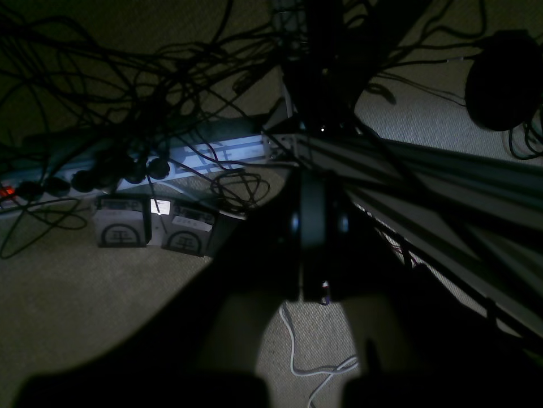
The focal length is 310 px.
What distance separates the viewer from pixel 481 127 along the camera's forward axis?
0.722 m

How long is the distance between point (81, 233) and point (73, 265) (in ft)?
0.260

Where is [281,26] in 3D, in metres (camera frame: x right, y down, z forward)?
(0.021, -0.328, 0.575)

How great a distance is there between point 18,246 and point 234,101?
0.538 meters

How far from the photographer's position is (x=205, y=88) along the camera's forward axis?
0.629 metres

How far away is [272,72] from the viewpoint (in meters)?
0.633

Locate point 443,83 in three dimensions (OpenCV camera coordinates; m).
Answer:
(0.415, -0.292, 0.695)

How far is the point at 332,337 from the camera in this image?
0.893 m

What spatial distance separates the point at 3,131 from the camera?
0.636m

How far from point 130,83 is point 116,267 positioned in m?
0.392

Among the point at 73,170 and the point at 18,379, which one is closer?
the point at 73,170

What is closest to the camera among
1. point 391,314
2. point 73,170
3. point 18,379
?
point 391,314

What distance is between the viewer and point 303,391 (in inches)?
36.61

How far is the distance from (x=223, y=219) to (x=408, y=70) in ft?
1.786

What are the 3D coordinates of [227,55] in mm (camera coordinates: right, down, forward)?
(-83, -290, 619)

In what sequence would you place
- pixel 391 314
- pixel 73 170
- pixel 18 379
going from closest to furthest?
pixel 391 314 < pixel 73 170 < pixel 18 379

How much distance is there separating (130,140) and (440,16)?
71.0 centimetres

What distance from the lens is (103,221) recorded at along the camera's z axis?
666mm

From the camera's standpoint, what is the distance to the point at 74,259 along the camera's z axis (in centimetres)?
71.7

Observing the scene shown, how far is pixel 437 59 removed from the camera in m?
0.678

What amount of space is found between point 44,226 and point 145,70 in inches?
15.03

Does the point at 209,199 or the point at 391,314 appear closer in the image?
the point at 391,314
